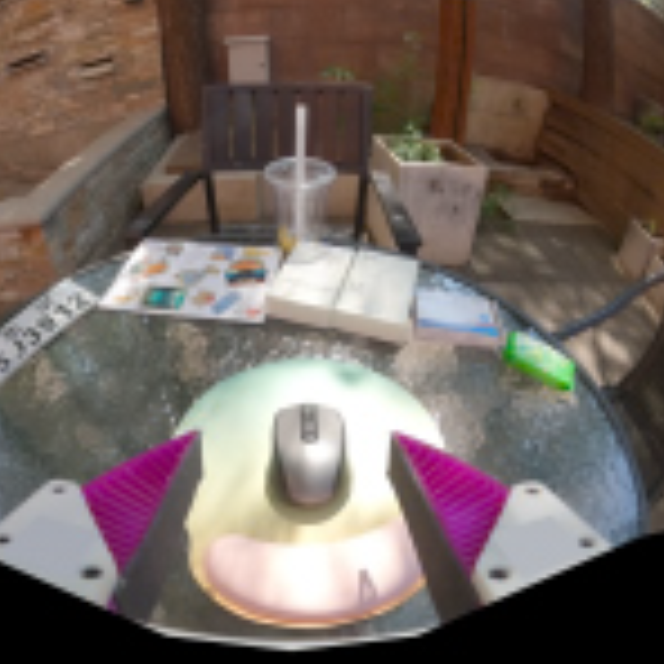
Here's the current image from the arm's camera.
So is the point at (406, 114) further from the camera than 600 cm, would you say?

No.

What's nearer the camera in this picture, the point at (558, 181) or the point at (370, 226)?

The point at (370, 226).

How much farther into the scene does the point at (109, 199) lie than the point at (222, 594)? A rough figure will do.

158 cm.

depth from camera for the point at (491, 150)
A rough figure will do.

297 cm.

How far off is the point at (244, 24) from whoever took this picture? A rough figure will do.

231 cm.

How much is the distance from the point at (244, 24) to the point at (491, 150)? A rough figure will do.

232 cm.

